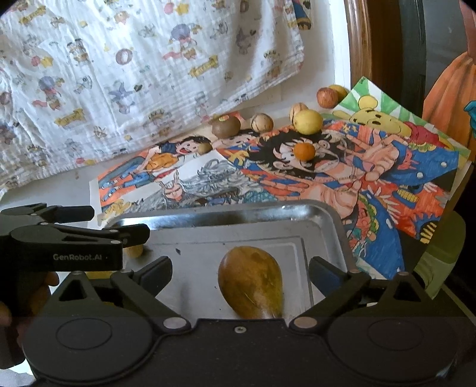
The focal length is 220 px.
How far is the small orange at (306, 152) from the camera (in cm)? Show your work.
Real span ≈ 3.6 cm
Edge pixels: (293, 152), (315, 152)
Apparent span = 315 − 293 = 22 px
Distance = focal length × real span / apparent span = 220 × 3.6 / 22 = 36.0 cm
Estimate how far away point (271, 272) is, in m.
0.165
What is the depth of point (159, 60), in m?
0.359
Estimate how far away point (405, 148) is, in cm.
29.6
